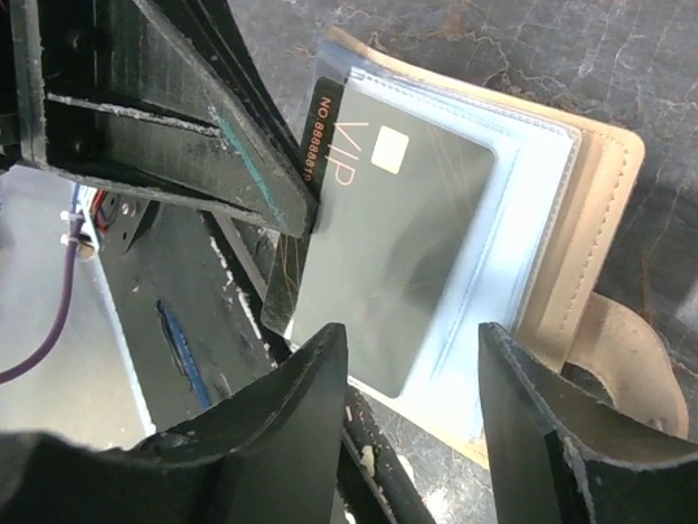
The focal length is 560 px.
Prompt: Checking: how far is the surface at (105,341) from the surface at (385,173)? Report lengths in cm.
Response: 34.4 cm

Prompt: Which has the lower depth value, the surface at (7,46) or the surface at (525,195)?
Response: the surface at (525,195)

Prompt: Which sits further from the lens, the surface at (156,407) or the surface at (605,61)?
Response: the surface at (156,407)

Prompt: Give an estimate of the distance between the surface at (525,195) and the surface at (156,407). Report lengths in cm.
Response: 29.4 cm

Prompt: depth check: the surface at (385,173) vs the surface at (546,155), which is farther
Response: the surface at (385,173)

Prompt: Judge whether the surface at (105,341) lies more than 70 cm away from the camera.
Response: no

